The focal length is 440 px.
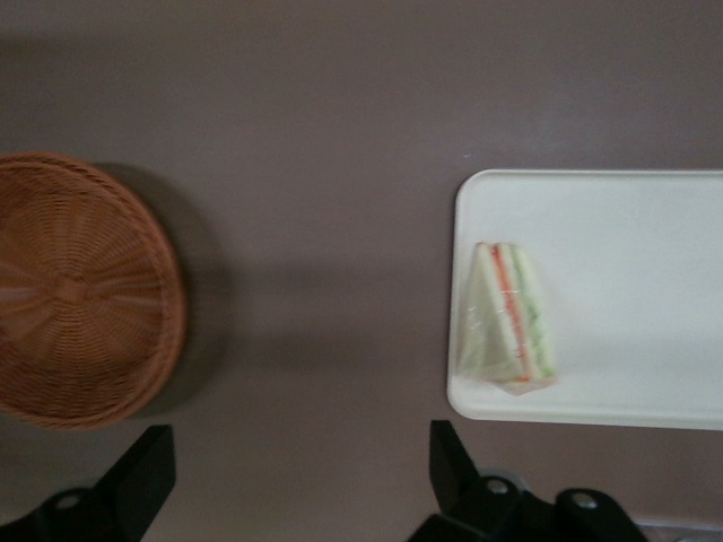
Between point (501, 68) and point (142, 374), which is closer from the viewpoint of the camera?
point (501, 68)

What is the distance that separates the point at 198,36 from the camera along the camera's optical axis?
0.446 metres

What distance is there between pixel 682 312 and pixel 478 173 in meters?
0.257

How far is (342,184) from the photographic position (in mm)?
458

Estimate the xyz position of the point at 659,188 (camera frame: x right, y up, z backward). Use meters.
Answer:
(0.291, 0.088, -0.431)

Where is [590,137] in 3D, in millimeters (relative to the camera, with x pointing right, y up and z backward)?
(222, 138, -429)

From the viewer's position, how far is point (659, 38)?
410 millimetres

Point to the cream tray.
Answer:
[633, 250]

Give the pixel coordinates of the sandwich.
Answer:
(511, 320)

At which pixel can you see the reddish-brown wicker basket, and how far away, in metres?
(79, 288), 0.491 metres

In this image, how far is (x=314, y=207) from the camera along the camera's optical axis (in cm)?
46.5

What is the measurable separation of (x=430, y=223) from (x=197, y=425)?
0.362 m

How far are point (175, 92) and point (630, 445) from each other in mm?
621

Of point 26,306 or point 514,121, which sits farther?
point 26,306

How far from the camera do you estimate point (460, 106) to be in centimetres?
43.5

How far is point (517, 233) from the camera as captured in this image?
0.449 meters

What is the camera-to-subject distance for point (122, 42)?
0.453m

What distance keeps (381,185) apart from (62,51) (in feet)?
1.198

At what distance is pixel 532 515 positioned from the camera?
10.0 centimetres
